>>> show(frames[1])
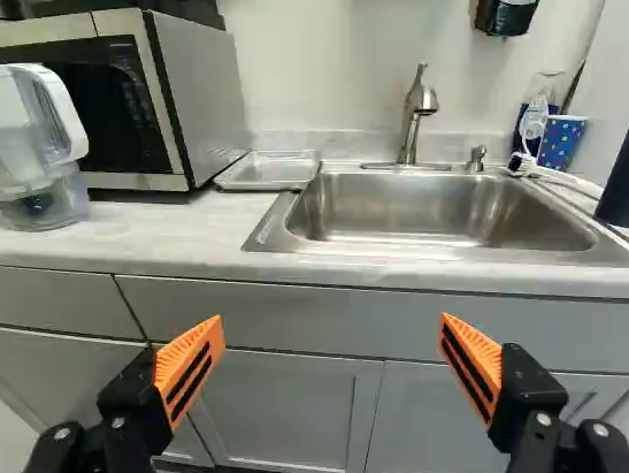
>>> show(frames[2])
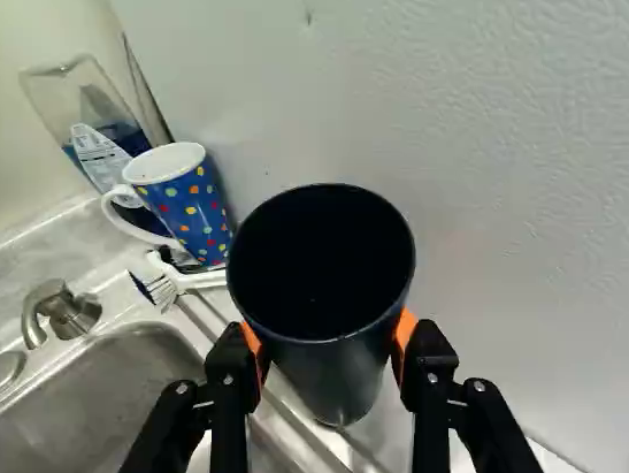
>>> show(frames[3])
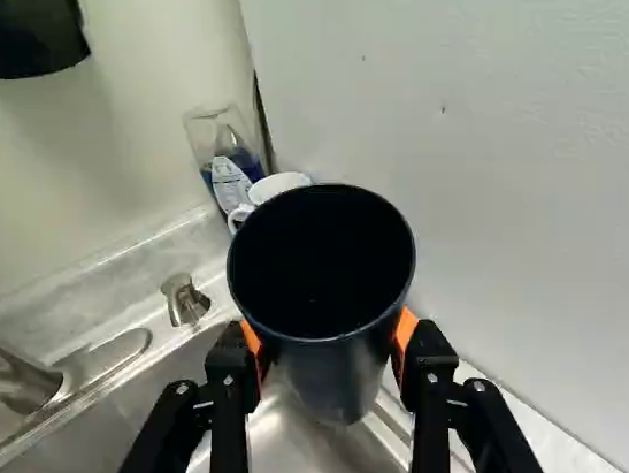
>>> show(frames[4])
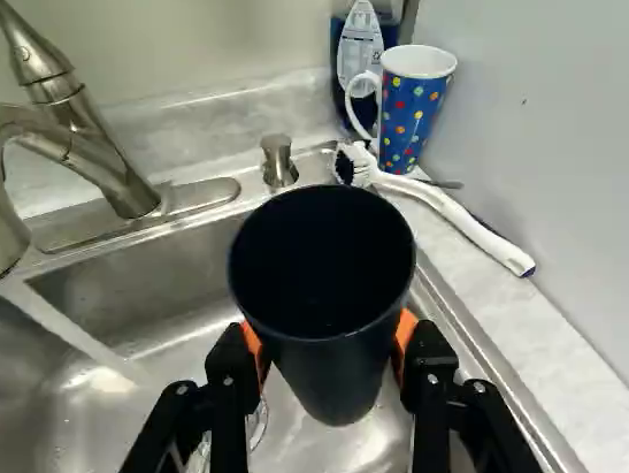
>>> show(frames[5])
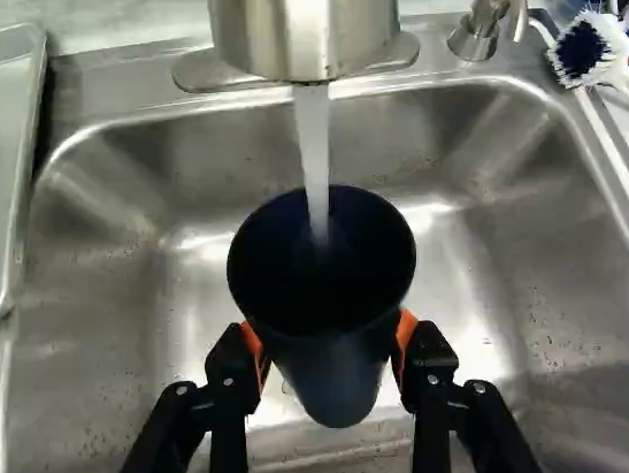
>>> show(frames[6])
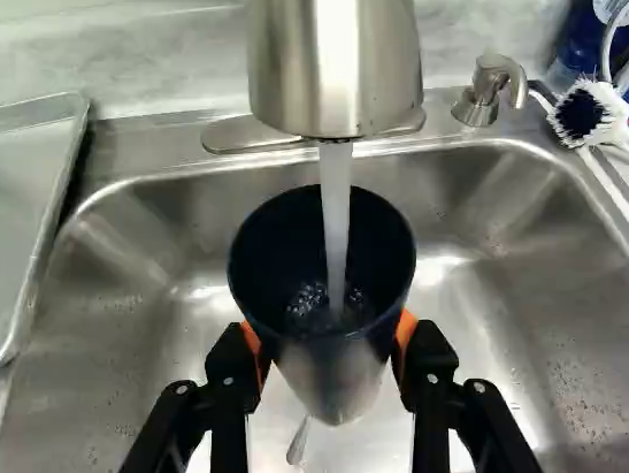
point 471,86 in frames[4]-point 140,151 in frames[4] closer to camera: Point 471,86 in frames[4]
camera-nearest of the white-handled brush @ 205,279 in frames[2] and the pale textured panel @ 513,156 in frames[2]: The pale textured panel
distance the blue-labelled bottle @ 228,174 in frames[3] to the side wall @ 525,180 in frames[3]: 35.0 cm
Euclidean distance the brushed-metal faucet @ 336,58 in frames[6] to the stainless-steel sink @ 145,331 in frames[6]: 39.5 cm
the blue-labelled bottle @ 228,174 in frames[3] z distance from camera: 40.5 cm
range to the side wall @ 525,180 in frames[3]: 18.2 cm
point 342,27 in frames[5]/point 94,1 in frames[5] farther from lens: Point 94,1 in frames[5]
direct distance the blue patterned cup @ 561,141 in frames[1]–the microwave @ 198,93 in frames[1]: 83.7 cm
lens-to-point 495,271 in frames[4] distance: 31.2 cm
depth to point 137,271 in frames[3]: 43.4 cm
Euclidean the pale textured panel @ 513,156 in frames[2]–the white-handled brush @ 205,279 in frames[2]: 32.4 cm
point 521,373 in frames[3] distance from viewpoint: 25.0 cm
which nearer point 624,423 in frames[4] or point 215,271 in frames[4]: Point 624,423 in frames[4]
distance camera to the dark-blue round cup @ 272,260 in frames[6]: 14.5 cm
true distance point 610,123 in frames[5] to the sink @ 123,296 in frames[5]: 57.2 cm
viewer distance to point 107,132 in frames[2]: 32.3 cm
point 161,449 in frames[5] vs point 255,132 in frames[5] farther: Point 255,132 in frames[5]
